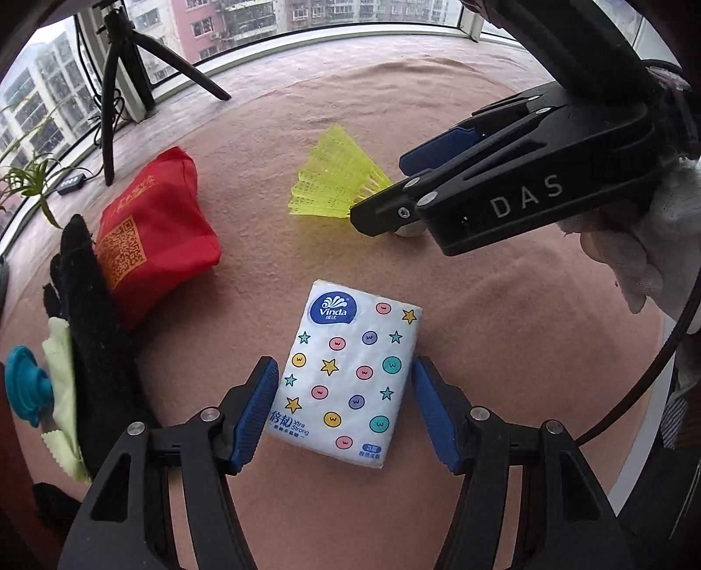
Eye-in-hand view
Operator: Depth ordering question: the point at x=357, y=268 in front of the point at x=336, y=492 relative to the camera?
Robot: nope
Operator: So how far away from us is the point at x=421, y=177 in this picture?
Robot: Looks like 9.4 cm.
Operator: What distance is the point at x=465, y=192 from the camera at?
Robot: Close to 6.4 cm.
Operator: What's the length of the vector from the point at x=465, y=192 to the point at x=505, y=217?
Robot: Approximately 1.4 cm.
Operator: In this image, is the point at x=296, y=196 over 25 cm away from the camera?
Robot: nope
